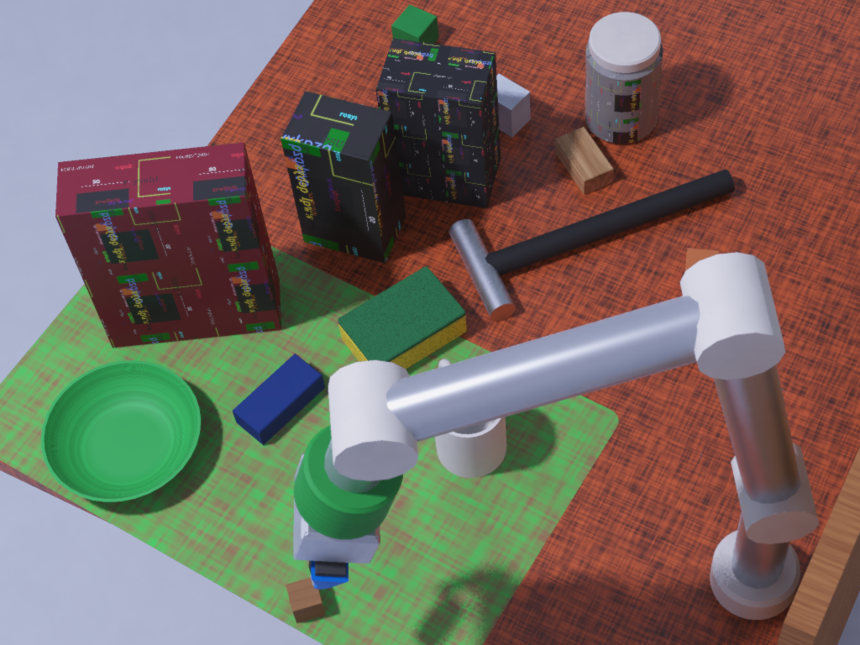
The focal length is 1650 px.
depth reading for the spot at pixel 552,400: 4 ft
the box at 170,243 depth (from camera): 5 ft
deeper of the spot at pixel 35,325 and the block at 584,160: The spot at pixel 35,325
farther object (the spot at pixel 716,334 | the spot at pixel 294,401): The spot at pixel 294,401
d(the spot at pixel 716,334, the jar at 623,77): 2 ft
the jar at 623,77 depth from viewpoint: 5 ft
